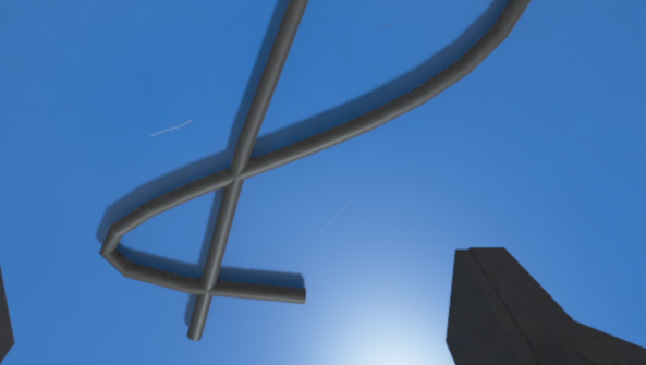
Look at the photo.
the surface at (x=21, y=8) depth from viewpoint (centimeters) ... 12.6
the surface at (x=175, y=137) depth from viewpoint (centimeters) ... 14.1
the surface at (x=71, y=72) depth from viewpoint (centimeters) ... 13.2
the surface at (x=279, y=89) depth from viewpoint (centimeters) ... 13.8
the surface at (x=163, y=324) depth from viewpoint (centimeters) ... 16.3
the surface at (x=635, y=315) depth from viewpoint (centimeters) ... 17.1
